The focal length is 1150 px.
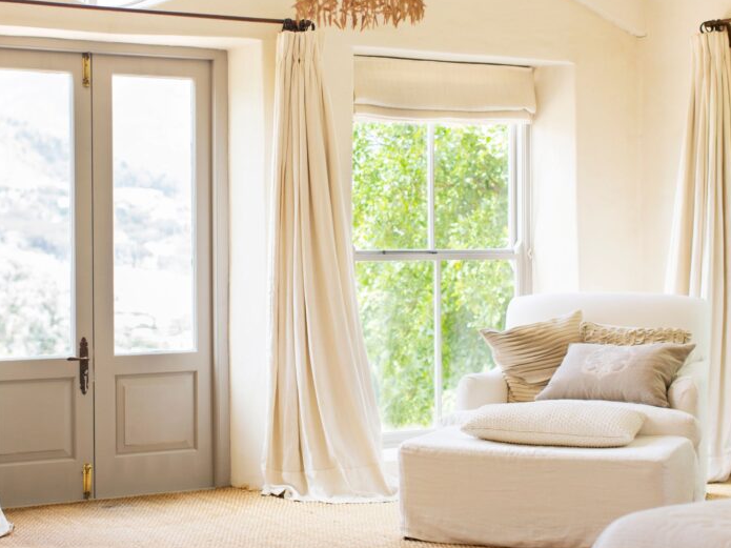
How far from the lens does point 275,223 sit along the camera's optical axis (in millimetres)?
4789

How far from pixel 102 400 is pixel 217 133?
4.17 ft

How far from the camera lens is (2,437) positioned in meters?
4.67

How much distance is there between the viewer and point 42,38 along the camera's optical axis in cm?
466

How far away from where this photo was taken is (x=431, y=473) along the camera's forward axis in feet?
13.4

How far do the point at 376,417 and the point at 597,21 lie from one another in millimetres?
2257

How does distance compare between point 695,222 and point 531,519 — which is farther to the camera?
point 695,222

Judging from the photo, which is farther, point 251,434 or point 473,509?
point 251,434

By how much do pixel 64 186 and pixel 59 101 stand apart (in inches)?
14.2

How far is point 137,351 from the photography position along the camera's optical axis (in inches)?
195

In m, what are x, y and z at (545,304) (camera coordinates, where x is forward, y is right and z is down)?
(5.00, 0.77, 0.13)

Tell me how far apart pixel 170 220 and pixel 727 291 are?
2509 mm

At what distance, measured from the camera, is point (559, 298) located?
16.4 feet

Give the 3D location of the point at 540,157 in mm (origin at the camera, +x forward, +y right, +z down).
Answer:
(5783, 871, -584)

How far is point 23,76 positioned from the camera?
4.69 m

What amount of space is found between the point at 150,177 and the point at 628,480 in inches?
93.9

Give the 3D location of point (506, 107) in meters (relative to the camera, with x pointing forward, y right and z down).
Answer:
(5.64, 0.69, -0.81)

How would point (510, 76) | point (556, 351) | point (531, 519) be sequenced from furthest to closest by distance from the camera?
point (510, 76), point (556, 351), point (531, 519)

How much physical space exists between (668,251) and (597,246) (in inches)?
12.9

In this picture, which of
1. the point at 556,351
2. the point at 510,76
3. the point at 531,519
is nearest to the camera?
the point at 531,519

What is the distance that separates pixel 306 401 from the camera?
4.79 meters

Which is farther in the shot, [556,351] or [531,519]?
[556,351]

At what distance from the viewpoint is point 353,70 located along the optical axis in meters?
5.20
